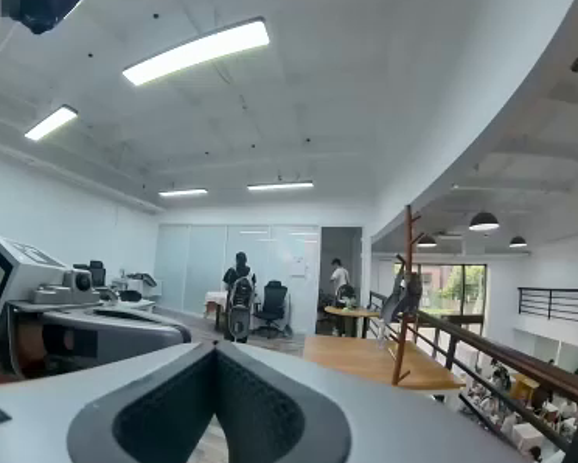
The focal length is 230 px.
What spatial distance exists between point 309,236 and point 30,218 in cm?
556.0

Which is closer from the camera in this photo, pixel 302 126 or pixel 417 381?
pixel 417 381

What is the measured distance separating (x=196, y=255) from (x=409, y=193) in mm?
4631

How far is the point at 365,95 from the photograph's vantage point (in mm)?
3088

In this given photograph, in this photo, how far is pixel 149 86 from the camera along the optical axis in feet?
8.082

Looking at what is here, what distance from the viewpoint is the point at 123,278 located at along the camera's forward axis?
4.463 metres

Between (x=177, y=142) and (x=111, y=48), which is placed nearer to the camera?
(x=111, y=48)

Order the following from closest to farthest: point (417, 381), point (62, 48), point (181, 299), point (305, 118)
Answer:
point (417, 381) < point (62, 48) < point (305, 118) < point (181, 299)

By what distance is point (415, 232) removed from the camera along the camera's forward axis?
634.8 cm

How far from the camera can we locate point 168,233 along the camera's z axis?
5.638m

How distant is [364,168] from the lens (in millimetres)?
5154

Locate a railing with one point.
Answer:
[529,375]

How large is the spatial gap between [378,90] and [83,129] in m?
4.889

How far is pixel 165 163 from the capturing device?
4.757 m

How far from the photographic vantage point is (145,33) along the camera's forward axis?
168.4cm

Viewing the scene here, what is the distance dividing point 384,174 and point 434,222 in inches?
123.01

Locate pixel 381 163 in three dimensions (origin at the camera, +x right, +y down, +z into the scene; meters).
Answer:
(1.764, -1.240, 4.439)

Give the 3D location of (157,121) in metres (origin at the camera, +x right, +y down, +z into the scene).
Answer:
(-2.086, -1.872, 3.280)
